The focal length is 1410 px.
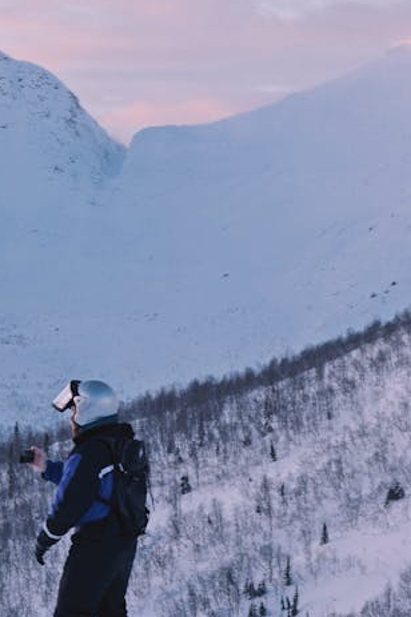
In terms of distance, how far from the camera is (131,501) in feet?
30.0

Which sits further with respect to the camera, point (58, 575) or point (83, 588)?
point (58, 575)

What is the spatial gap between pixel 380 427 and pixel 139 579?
9315 millimetres

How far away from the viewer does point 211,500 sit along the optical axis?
154 ft

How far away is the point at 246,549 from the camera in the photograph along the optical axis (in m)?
41.2

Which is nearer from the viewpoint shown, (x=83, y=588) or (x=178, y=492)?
(x=83, y=588)

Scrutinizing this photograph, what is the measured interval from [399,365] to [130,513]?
43852mm

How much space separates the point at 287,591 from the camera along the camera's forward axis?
37264 mm

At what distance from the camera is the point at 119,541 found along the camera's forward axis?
365 inches

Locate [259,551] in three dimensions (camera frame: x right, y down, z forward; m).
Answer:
(1.48, 6.78, 40.58)

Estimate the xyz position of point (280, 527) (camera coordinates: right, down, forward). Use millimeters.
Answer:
(2160, 6329, 42063)

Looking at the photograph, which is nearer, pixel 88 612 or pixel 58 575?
pixel 88 612

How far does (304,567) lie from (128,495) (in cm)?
2989

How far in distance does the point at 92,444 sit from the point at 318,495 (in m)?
34.4

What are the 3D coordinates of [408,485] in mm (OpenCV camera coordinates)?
(5622, 4894, 40339)

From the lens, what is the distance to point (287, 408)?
2171 inches

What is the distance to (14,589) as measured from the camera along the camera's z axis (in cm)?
4676

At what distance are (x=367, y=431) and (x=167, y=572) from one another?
860 centimetres

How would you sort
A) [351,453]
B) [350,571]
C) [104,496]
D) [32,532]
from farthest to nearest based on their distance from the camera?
[32,532], [351,453], [350,571], [104,496]

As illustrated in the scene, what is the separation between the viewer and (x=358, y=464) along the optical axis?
144 feet

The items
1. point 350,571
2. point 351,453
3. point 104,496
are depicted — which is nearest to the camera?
point 104,496

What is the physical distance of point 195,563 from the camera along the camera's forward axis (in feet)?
138

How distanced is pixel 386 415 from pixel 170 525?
792 centimetres
